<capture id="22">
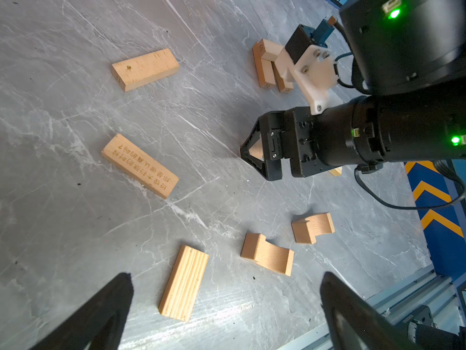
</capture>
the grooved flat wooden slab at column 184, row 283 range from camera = 20 cm
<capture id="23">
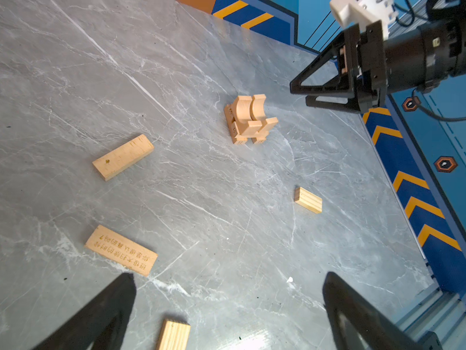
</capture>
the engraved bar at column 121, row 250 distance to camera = 22 cm
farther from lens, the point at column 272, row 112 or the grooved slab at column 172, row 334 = the point at column 272, row 112
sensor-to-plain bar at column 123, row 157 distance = 26 cm
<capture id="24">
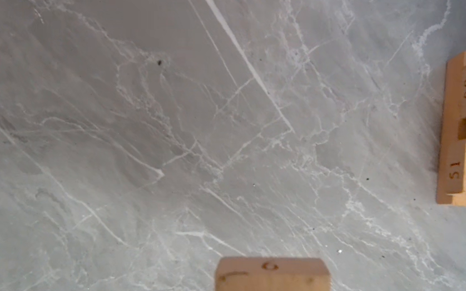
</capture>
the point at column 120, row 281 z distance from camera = 18 cm
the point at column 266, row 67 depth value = 20 cm
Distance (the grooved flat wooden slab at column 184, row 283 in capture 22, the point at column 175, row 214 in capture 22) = 7 cm
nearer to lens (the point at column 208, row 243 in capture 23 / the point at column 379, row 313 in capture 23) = the point at column 379, row 313 in capture 23
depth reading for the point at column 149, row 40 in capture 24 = 20 cm
